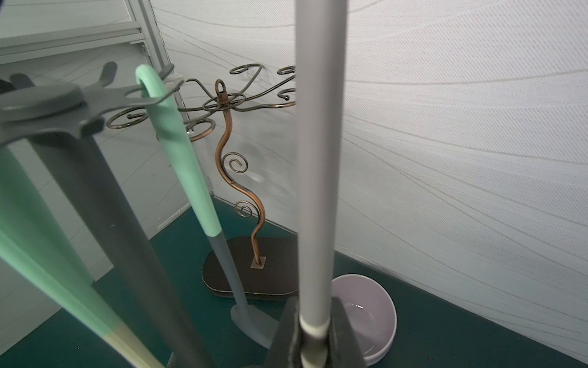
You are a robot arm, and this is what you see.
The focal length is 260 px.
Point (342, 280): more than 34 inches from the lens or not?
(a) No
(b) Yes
a

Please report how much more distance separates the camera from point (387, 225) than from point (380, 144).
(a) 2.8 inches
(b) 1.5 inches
a

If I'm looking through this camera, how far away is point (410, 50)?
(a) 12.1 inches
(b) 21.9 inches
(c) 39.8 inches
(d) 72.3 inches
a

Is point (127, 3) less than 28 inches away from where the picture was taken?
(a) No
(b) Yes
b

